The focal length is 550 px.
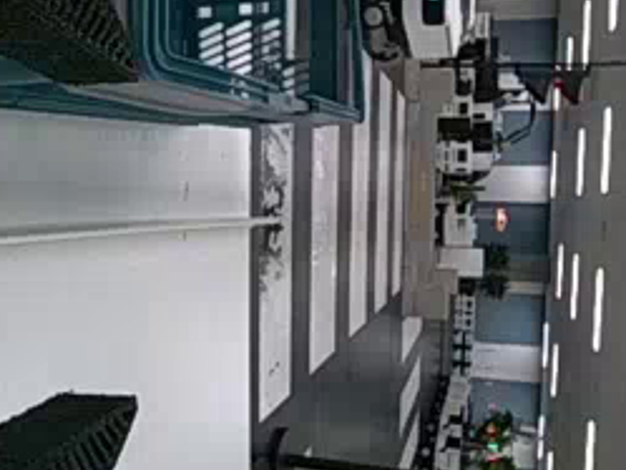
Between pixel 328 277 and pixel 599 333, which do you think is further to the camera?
pixel 599 333

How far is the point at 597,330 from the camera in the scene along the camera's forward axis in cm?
790.5

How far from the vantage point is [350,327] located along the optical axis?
4.187 meters

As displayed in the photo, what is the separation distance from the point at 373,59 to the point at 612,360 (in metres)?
5.197

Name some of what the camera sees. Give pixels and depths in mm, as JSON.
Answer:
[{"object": "crate", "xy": [240, 96], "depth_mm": 253}]

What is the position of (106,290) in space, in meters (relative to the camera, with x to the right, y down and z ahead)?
(-0.153, 0.041, 0.414)

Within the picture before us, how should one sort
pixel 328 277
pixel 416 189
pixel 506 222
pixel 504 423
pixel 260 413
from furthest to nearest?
1. pixel 506 222
2. pixel 504 423
3. pixel 416 189
4. pixel 328 277
5. pixel 260 413

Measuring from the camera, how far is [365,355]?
187.09 inches

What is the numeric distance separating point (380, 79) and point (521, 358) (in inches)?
441.56

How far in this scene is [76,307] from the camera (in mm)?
385

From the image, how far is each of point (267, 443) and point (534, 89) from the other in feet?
16.821

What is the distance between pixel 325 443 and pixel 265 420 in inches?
45.75

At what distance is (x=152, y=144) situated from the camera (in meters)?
0.476

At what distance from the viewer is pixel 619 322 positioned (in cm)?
674.5

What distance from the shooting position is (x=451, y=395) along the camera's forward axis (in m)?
11.562

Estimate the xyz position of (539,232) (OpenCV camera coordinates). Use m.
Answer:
(5.697, -0.067, 13.425)

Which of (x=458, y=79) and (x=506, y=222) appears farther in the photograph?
(x=506, y=222)

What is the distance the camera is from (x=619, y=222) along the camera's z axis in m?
6.983
